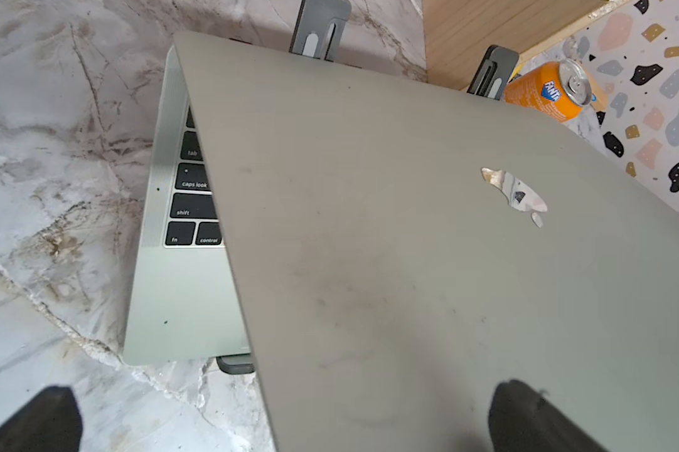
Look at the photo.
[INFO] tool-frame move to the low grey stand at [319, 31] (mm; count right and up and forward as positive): [18, 44, 190]
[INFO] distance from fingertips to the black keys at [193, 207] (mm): 173
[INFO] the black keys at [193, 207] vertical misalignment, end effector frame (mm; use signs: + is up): -48
